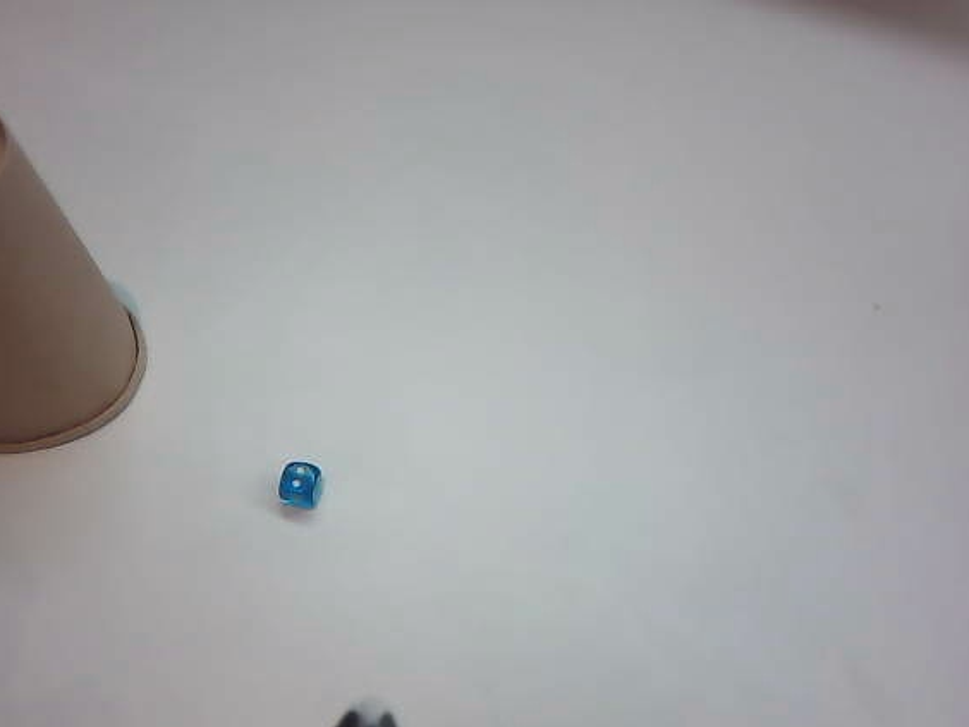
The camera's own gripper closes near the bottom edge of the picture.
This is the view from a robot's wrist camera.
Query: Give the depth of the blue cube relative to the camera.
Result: 25.2 cm
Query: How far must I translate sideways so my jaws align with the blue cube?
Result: left: 3.8 cm
